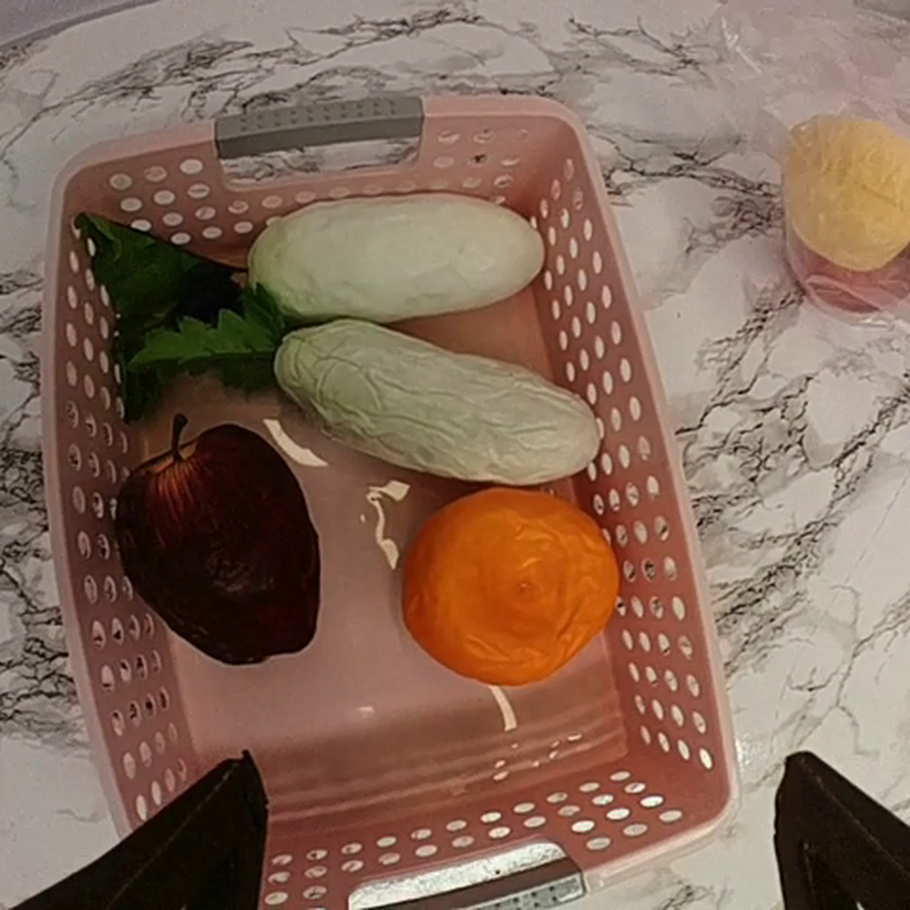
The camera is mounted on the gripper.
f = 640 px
**If the gripper moved left, as seen from its wrist camera, would that carry it toward the dark red apple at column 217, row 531?**
yes

**From the camera's view, which side of the gripper, left or right, is opposite the side the dark red apple is on?**
right

